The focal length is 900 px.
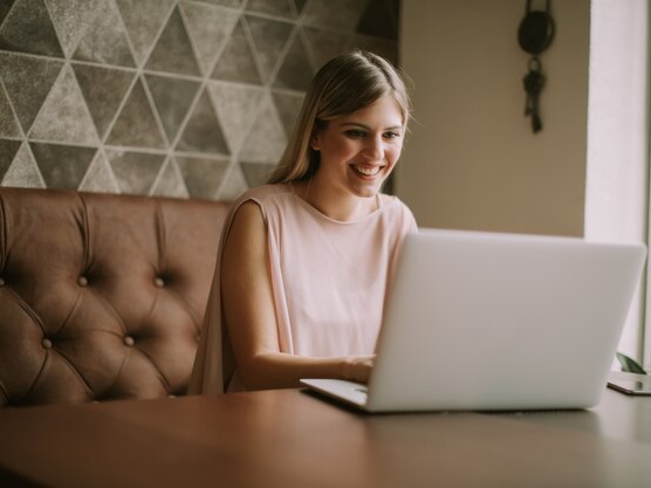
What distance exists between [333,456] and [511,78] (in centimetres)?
172

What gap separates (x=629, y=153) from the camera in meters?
2.22

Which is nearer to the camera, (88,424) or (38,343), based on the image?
(88,424)

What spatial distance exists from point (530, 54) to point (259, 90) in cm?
70

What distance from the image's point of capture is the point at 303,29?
7.98 ft

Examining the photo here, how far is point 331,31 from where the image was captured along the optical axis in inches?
97.9

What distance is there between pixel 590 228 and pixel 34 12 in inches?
53.9

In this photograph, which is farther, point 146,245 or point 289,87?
point 289,87

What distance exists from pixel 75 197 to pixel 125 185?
282 millimetres

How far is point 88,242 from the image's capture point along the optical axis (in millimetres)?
1839

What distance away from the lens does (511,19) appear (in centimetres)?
233

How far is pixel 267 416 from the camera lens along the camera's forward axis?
3.12ft

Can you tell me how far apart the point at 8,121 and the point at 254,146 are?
64cm

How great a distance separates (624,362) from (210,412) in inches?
52.8

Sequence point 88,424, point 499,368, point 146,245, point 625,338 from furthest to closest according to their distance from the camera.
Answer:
point 625,338 > point 146,245 > point 499,368 > point 88,424

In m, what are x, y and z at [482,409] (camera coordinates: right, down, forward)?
(0.19, 0.20, 1.06)

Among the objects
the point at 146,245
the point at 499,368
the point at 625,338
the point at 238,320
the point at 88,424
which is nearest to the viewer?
the point at 88,424

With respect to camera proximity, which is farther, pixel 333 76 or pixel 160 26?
pixel 160 26

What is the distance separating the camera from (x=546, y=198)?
223 cm

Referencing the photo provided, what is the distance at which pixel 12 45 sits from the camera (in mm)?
1956

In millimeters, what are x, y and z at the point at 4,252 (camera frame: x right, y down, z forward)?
(-624, 16, 1744)

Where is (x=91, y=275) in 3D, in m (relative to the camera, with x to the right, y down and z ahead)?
(-0.48, 0.07, 1.86)

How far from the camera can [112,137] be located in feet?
6.90
